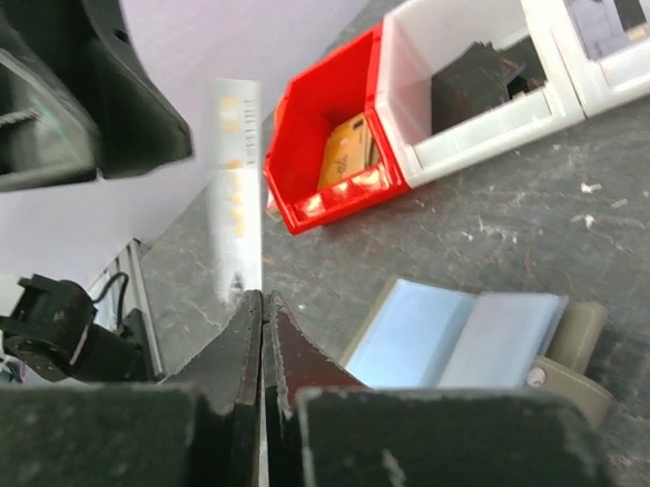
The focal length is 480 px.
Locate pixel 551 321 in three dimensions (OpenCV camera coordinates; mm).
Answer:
(110, 38, 249)

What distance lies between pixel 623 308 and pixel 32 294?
1.574 feet

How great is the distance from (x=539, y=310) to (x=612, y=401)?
0.166 ft

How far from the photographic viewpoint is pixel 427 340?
0.30 m

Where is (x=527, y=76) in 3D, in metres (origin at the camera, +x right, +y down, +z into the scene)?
(0.153, -0.129, 0.389)

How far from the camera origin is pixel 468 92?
1.380 ft

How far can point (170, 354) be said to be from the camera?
509 millimetres

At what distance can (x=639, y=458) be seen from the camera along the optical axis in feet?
0.73

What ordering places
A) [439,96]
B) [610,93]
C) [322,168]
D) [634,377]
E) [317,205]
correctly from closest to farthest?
[634,377]
[610,93]
[317,205]
[439,96]
[322,168]

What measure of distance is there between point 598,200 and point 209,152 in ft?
2.00

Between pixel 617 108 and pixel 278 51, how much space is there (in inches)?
21.71

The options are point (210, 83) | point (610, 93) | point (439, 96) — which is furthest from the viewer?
point (210, 83)

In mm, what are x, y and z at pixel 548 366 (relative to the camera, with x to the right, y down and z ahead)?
(102, 57, 236)

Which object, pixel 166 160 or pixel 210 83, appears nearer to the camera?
pixel 166 160

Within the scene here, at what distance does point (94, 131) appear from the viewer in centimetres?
14.7

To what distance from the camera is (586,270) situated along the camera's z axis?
0.936ft

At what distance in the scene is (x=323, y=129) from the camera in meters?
0.53

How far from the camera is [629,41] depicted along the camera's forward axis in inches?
13.63

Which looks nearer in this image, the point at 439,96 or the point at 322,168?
the point at 439,96

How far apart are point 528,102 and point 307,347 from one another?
0.944ft

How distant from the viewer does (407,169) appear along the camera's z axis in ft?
1.22

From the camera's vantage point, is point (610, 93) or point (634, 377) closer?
point (634, 377)

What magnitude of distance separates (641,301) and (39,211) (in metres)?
0.76
